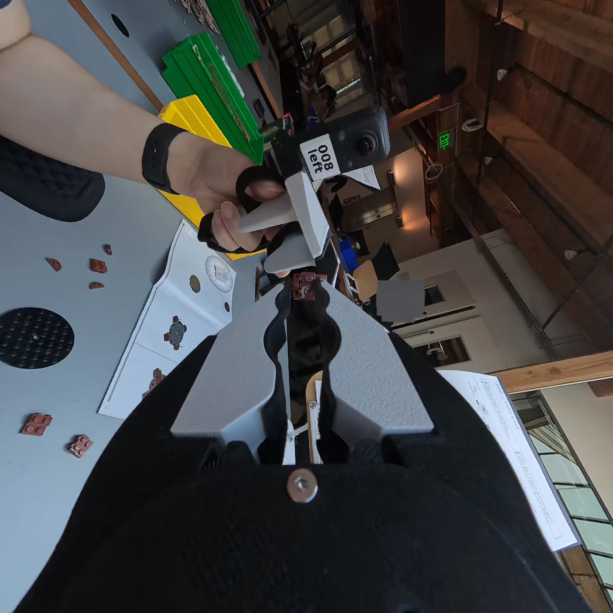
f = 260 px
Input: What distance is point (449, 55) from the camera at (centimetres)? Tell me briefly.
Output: The range from the camera to point (449, 55) is 402.9 cm.
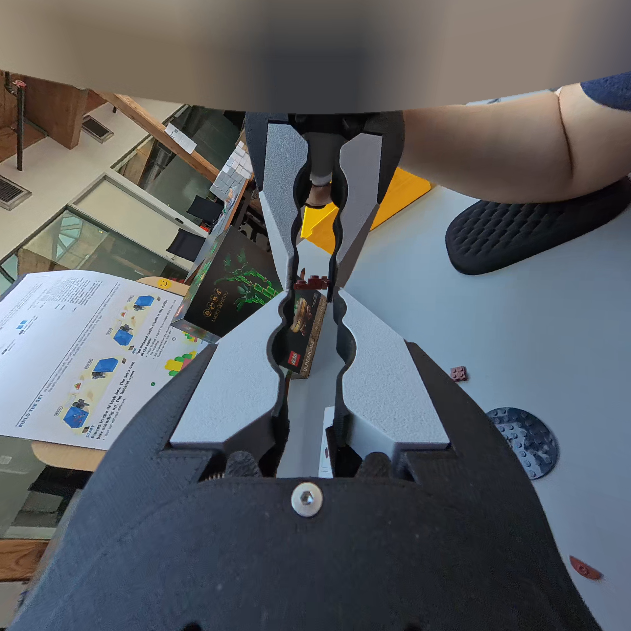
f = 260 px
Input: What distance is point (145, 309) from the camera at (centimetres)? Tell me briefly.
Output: The range from the camera to point (145, 309) is 49.3 cm.
